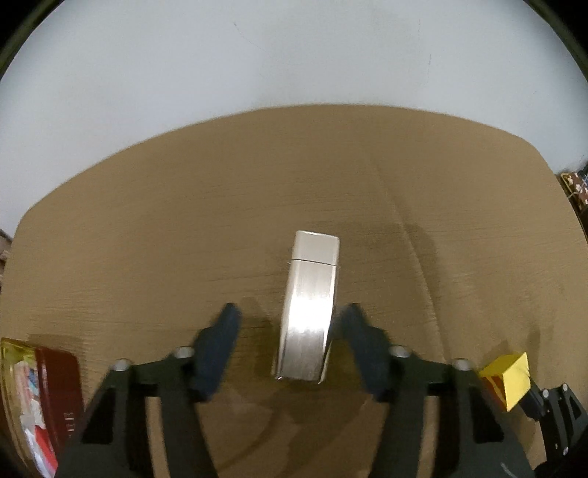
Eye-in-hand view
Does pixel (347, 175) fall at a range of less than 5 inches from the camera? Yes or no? No.
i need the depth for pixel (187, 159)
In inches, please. 9.9 inches, roughly.
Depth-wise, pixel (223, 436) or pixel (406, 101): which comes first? Pixel (223, 436) is the nearer one.
